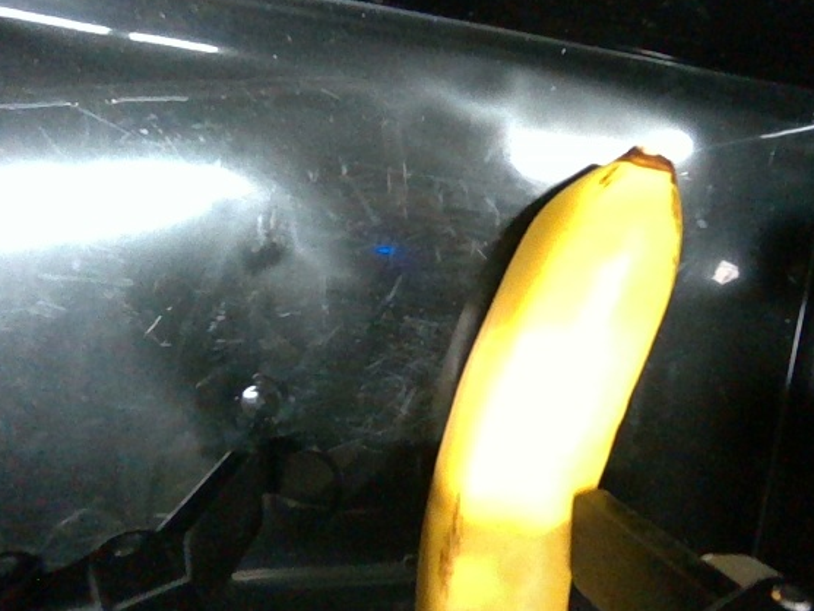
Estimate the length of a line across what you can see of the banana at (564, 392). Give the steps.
True size ≈ 3.7 cm
Edges: (468, 360), (624, 412)
Size in pixels = √((624 - 468)² + (412 - 360)²) = 164 px
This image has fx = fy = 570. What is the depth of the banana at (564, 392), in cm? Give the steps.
Depth = focal length × true size / size in pixels = 570 × 3.7 / 164 = 12.9 cm
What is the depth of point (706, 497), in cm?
16.6
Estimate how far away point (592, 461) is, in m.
0.120
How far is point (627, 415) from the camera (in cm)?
16.2
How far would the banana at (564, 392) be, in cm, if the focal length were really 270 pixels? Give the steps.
Depth = focal length × true size / size in pixels = 270 × 3.7 / 164 = 6.1 cm
